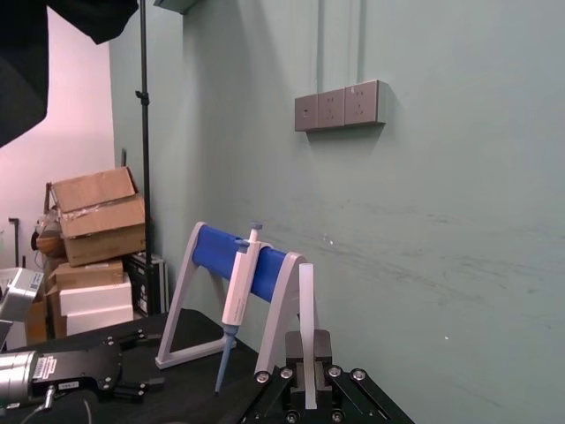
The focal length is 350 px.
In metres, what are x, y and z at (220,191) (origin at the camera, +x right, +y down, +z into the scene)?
(-0.247, -0.099, 1.309)

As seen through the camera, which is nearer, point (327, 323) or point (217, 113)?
point (327, 323)

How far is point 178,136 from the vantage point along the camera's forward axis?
5.111 ft

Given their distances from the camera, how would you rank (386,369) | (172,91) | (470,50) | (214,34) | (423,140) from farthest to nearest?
(172,91), (214,34), (386,369), (423,140), (470,50)

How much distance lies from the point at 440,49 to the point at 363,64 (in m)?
0.179

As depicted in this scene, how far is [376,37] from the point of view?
0.752 metres

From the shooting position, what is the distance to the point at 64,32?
2.164 metres

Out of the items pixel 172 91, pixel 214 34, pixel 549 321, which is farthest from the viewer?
pixel 172 91

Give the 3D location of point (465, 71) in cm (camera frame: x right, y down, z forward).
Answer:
(32.4, -26.4, 62.1)

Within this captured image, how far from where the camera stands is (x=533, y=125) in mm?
551

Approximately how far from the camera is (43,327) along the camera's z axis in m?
1.860

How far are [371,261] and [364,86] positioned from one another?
1.285ft

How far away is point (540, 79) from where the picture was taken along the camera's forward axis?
1.775ft

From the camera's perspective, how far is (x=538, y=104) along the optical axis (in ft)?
1.789

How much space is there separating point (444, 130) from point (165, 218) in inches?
56.09

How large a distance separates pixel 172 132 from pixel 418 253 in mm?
1284

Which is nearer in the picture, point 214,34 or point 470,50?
point 470,50

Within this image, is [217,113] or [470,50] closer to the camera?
[470,50]

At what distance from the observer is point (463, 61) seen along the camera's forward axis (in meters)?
0.624

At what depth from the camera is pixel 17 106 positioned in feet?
3.546

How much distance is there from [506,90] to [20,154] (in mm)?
2539

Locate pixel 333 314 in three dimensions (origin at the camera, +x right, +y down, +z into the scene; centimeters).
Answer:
(12.4, 25.5, 91.2)

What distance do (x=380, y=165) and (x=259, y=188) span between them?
0.456m
